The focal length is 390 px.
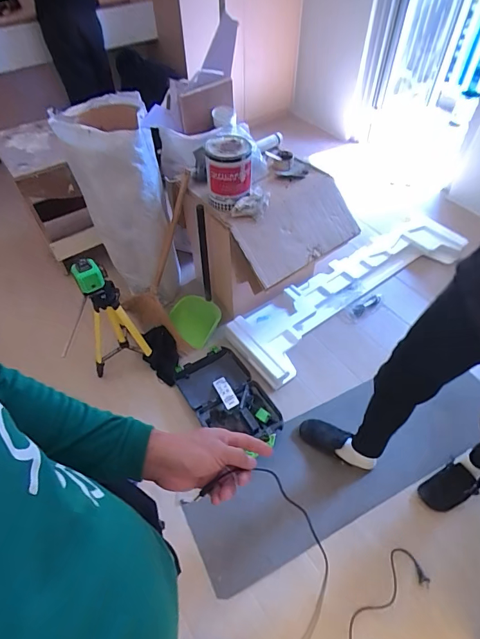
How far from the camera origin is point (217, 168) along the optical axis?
1.312 meters

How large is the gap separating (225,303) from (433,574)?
123.8cm

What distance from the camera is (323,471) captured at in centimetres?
141.8

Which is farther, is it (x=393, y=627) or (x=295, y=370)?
(x=295, y=370)

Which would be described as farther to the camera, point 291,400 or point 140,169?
point 291,400

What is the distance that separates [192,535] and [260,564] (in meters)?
0.239

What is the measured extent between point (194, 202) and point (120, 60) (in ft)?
4.672

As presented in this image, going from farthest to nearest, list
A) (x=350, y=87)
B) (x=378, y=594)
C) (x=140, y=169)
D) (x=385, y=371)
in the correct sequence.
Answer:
(x=350, y=87) → (x=140, y=169) → (x=378, y=594) → (x=385, y=371)

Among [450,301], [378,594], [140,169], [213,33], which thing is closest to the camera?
[450,301]

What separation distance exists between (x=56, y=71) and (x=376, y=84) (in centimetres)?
174.4

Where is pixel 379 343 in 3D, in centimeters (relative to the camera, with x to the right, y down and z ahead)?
(65.2, 11.3, 181.7)

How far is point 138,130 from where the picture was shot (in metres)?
1.326

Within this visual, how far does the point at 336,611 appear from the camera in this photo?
1.155 meters

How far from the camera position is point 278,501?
51.02 inches

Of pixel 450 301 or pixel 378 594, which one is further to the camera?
pixel 378 594

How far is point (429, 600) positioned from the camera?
45.92 inches

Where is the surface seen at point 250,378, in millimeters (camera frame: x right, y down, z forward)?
(43, 242, 1577)

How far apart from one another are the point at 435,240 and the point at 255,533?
5.308ft

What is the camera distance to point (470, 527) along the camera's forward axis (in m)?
1.277

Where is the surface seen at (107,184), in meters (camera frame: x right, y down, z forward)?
(-0.481, -0.492, 1.412)

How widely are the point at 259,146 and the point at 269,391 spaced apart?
101.1 cm

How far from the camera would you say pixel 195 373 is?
5.332ft

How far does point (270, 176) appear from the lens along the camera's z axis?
5.073 feet
